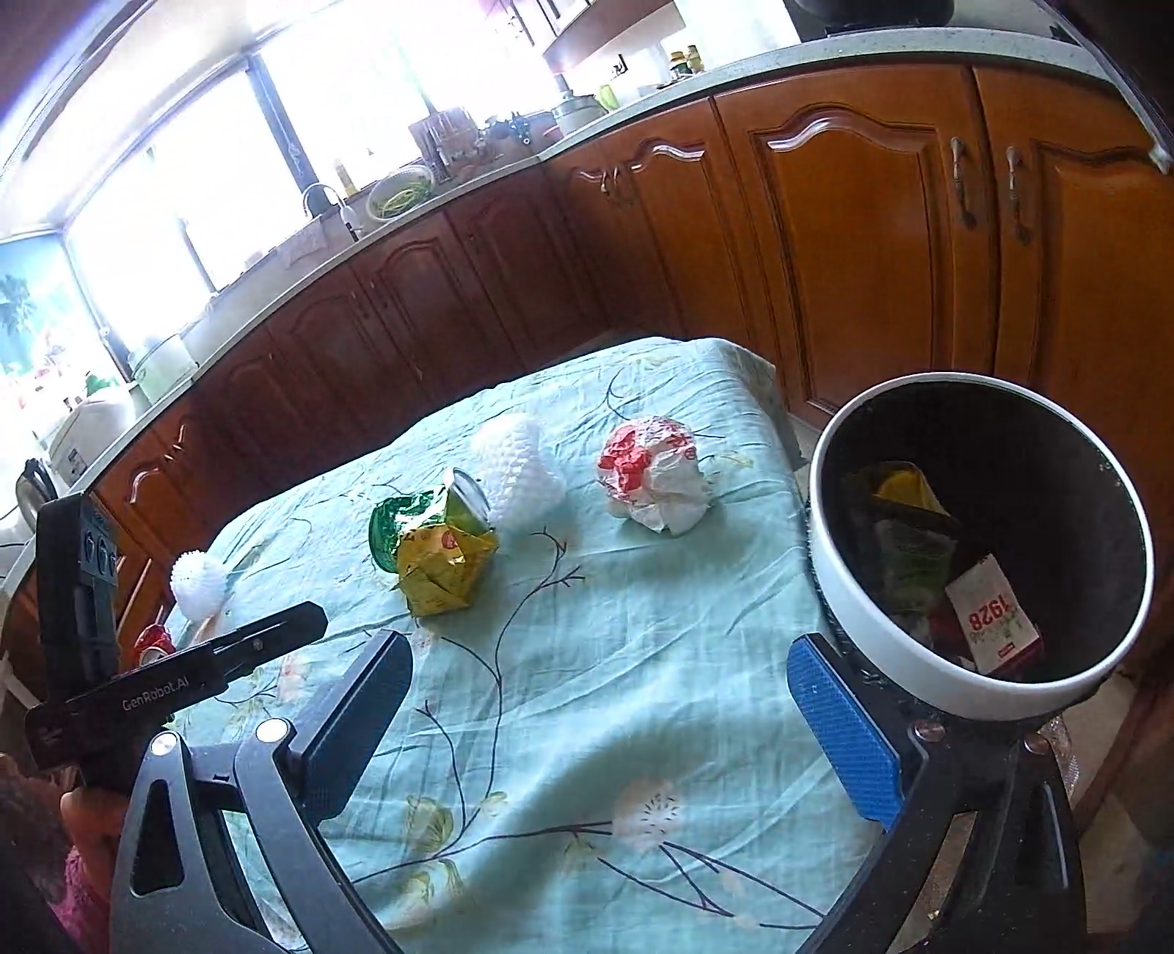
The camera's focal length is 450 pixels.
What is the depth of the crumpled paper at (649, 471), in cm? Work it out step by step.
Physical size ≈ 6.5 cm
Edges: (632, 420), (671, 534)
Size in the image = √((671 − 632)² + (534 − 420)²) = 120 px
Depth = focal length × physical size / size in the image = 450 × 6.5 / 120 = 24.4 cm
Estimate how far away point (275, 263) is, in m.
1.356
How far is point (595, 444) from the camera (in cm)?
33.4
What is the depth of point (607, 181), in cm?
96.1
